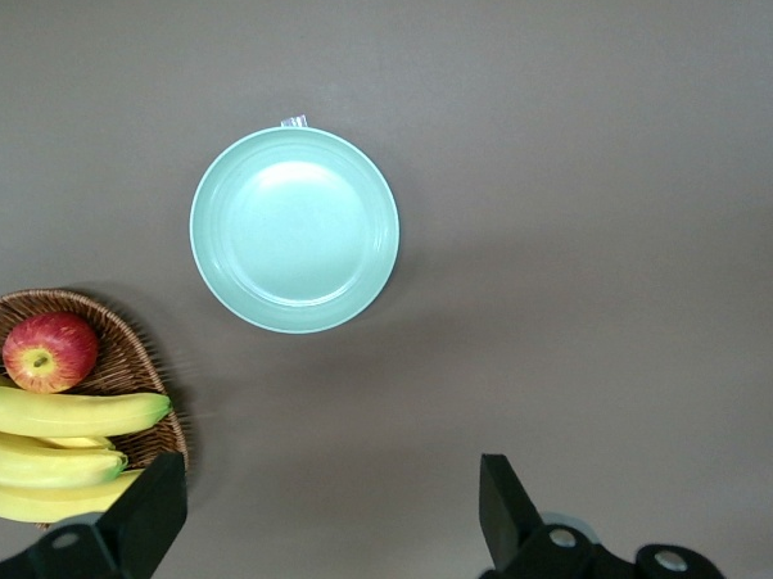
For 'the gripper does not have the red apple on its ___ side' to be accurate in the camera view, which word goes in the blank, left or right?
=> Right.
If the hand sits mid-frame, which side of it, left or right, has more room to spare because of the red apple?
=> Right.
